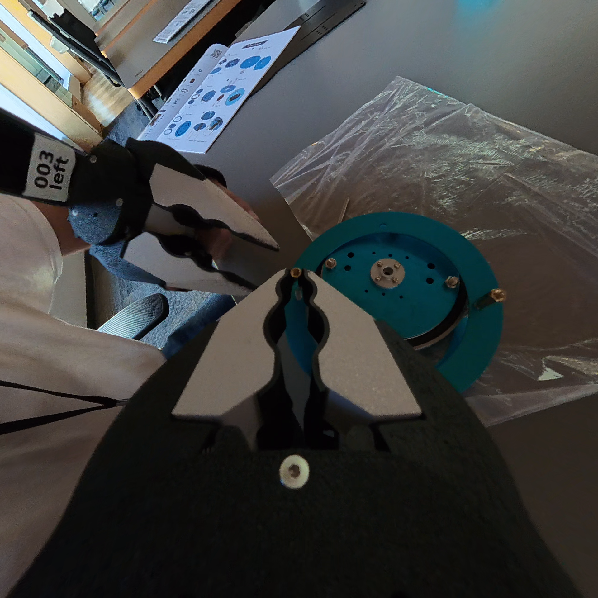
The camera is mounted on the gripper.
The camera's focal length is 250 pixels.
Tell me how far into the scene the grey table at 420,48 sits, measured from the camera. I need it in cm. 27.6 cm
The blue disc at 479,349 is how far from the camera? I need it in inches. 5.0 in
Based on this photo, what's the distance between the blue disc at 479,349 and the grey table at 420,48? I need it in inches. 13.3 in
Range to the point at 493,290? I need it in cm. 12.8 cm
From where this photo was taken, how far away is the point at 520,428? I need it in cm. 12.4 cm
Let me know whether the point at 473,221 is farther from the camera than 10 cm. yes
